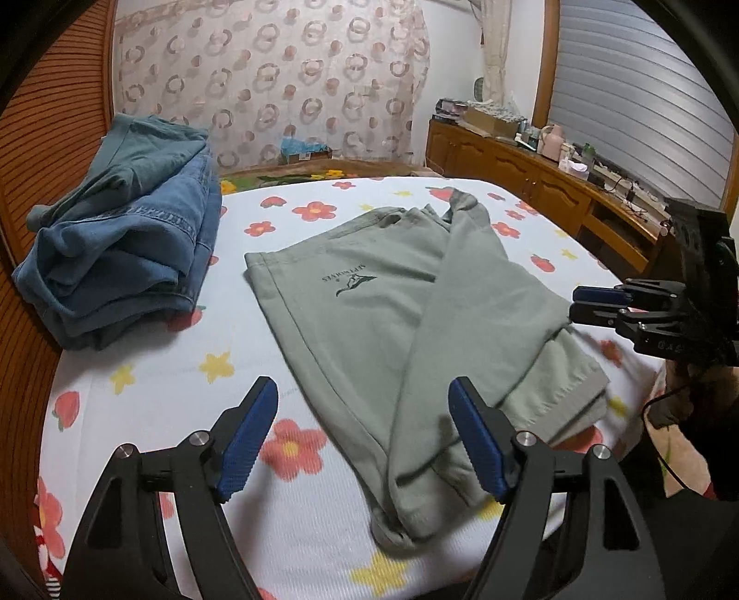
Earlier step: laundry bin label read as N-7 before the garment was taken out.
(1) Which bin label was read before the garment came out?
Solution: The bin label was N-7.
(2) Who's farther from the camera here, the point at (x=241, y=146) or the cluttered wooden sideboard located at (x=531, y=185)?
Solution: The point at (x=241, y=146).
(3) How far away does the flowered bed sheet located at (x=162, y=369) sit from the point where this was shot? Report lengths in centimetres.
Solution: 15.2 centimeters.
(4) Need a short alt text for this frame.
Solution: Robot grippers handling clothes in a bedroom
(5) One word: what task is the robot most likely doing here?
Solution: Folding
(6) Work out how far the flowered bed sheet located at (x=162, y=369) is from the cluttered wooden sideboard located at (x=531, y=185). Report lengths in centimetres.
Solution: 164.0 centimeters.
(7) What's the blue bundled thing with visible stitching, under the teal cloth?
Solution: It looks like a folded pair of denim jeans.
